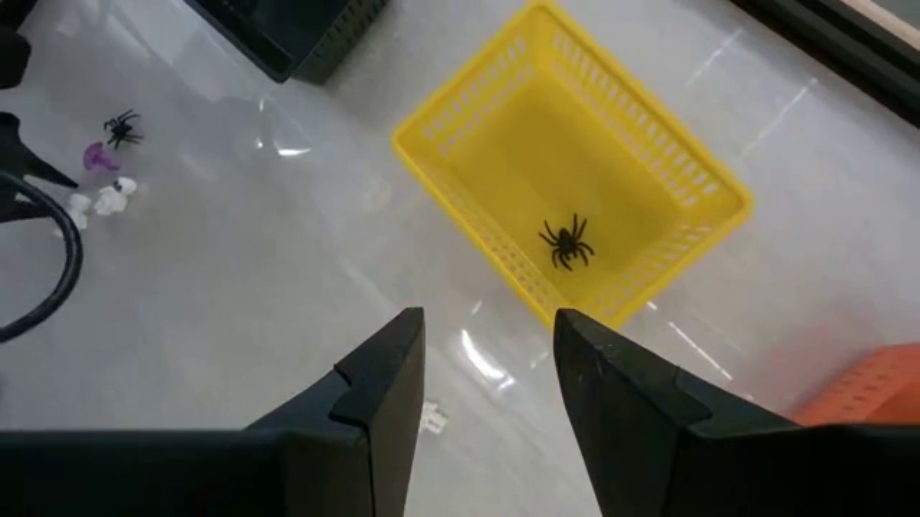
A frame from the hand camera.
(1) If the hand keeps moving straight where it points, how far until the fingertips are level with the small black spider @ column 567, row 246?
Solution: 17.3 centimetres
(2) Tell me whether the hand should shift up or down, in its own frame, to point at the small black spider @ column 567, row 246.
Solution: Down
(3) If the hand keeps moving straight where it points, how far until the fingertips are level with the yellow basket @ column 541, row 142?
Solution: 20.2 centimetres
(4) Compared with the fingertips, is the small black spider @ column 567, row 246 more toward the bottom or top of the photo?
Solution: Top
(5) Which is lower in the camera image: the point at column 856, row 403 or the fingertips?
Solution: The point at column 856, row 403
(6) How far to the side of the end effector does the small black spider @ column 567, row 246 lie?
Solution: Right by 5.4 centimetres
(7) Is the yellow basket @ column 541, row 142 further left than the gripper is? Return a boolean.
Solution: False
